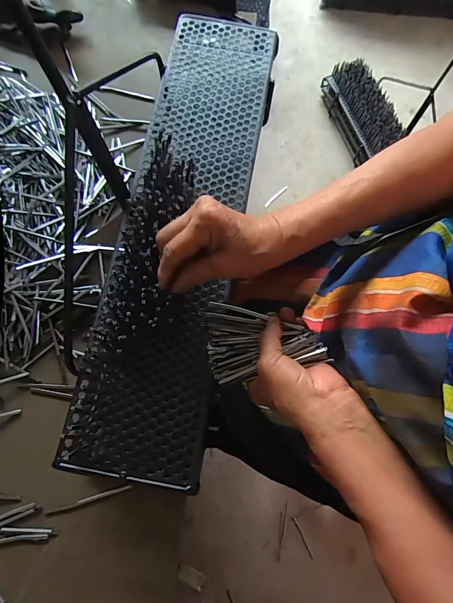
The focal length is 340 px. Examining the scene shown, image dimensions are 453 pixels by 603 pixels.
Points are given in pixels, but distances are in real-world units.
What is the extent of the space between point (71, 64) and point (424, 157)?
0.59 m

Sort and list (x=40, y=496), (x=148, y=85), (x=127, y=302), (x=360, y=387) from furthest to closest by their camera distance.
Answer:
(x=148, y=85)
(x=40, y=496)
(x=127, y=302)
(x=360, y=387)

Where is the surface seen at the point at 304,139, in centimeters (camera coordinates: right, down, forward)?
(26.7, -55.3, 117.2)

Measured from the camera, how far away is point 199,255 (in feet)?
0.99

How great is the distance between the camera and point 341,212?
0.31 m

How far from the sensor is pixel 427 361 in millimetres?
248

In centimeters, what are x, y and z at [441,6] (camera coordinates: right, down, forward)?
(78.1, -107.3, 124.4)

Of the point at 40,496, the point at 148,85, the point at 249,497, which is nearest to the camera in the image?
the point at 40,496

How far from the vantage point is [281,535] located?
848 millimetres

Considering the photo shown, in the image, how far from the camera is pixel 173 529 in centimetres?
40.4

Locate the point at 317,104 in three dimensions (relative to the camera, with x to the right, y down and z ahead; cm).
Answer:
(32.5, -70.6, 122.7)

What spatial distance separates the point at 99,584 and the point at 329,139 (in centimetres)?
127.5

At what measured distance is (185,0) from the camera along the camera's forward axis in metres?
0.62

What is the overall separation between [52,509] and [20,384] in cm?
16.0

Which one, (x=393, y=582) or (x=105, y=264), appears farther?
(x=105, y=264)

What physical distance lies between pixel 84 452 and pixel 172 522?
0.15 m

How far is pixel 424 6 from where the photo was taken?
1.26 m

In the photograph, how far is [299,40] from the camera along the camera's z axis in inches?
49.95

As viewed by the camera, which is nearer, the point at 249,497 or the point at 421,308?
the point at 421,308

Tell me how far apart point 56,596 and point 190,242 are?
43.1cm

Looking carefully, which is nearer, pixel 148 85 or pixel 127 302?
pixel 127 302

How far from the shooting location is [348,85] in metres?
1.09

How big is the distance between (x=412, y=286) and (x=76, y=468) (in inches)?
14.01
